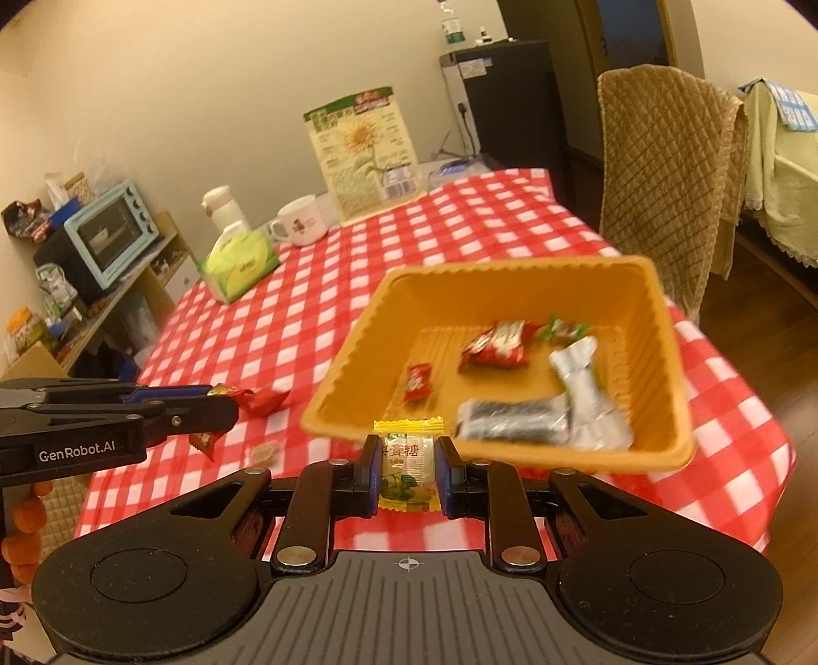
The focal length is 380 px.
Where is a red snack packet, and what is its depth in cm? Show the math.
Location: (418, 375)
Endpoints: (417, 364), (417, 399)
Size in the image = 399 − 364 = 35 px
Physical size ≈ 3.3 cm
Depth = focal length × physical size ÷ size in the image = 380 × 3.3 ÷ 35 = 35.8 cm
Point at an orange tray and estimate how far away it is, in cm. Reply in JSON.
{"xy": [422, 315], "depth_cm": 41.6}
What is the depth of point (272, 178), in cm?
130.1
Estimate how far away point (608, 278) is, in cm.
31.7
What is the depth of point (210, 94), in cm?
102.5
